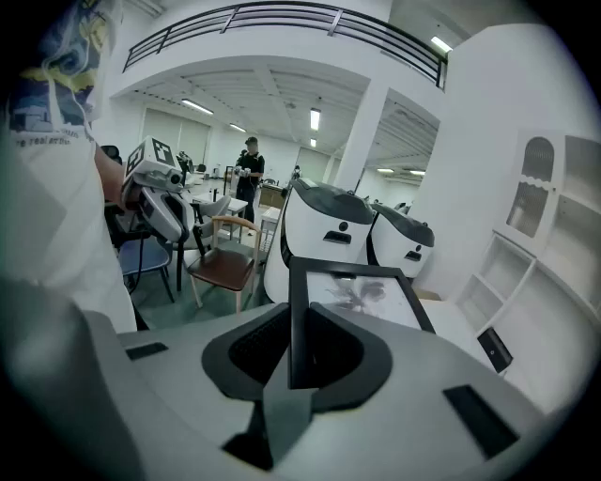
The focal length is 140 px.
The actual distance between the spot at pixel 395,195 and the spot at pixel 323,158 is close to 10 ft.
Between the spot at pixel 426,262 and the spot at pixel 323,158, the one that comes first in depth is the spot at pixel 426,262.
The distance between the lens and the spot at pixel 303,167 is 17 ft.
